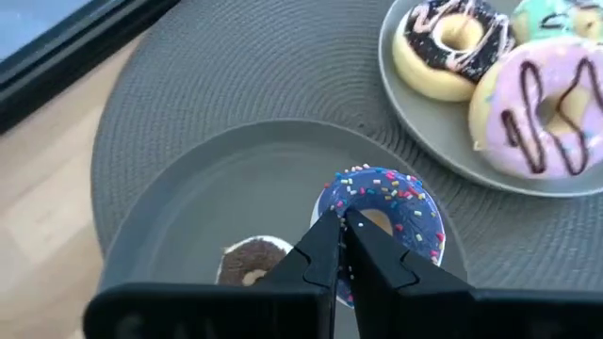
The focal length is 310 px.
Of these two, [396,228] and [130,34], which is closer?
[396,228]

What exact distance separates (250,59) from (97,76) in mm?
115

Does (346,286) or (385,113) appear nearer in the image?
(346,286)

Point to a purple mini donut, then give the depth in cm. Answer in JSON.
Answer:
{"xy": [385, 209], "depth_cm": 11.2}

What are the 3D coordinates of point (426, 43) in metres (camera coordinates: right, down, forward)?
(0.081, -0.086, 0.201)

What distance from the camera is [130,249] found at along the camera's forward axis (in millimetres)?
166

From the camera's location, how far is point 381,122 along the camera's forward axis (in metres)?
0.217

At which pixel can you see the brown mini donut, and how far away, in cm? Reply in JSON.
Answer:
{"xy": [252, 261], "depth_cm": 16.0}

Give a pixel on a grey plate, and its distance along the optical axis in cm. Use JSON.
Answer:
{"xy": [203, 203], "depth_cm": 18.7}

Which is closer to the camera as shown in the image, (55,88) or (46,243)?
(46,243)

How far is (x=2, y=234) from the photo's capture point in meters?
0.183

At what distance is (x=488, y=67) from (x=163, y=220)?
223 mm

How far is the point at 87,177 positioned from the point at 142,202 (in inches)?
2.31

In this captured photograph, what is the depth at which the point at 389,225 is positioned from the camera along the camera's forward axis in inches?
4.40

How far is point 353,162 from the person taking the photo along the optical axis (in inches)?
7.64

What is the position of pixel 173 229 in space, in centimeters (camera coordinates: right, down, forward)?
(-7.7, 3.3, 18.0)

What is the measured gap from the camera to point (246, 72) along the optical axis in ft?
0.749

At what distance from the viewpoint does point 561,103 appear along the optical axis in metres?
0.176

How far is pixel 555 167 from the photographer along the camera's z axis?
0.578 feet

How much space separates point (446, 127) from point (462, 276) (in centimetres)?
9.9
